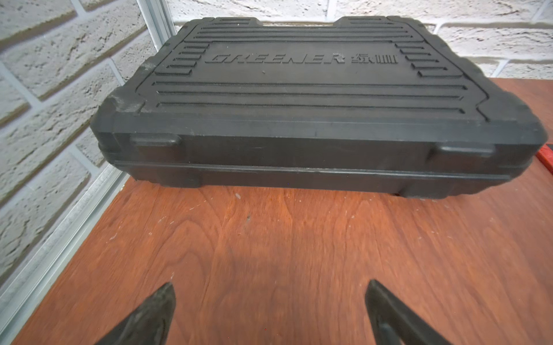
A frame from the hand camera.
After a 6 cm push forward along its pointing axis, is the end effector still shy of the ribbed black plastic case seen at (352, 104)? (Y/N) Y
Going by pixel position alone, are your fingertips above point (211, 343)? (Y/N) Y
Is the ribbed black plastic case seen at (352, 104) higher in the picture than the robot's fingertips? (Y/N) Y
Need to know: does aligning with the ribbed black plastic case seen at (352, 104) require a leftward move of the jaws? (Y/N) N
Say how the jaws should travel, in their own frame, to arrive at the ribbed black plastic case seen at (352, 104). 6.4 cm to the right / 6.7 cm up / 10.0 cm forward
